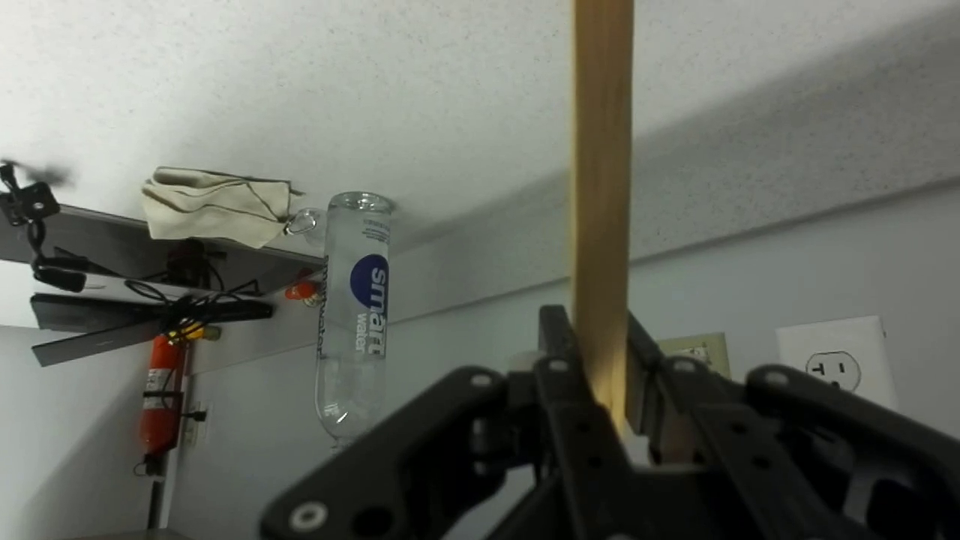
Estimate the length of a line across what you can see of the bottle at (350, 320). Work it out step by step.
True size ~ 6.9 cm
Endpoints: (319, 320), (386, 322)
Size in pixels = sqrt((386 - 319)**2 + (322 - 320)**2) = 67 px
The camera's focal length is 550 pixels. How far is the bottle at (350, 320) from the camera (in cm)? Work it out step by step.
Distance from the camera = focal length * true size / size in pixels = 550 * 6.9 / 67 = 56.6 cm
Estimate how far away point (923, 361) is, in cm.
36.4
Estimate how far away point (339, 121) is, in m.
0.484
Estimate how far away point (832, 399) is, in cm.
11.1
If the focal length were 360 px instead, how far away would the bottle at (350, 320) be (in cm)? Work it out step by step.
Distance from the camera = focal length * true size / size in pixels = 360 * 6.9 / 67 = 37.1 cm
